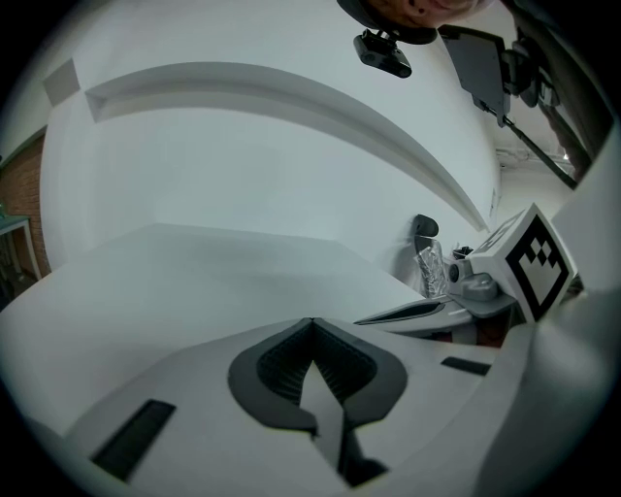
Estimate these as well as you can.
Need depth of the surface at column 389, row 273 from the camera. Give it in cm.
108.5
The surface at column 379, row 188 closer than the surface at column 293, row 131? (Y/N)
N
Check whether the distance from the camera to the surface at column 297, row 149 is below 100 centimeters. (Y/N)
Y
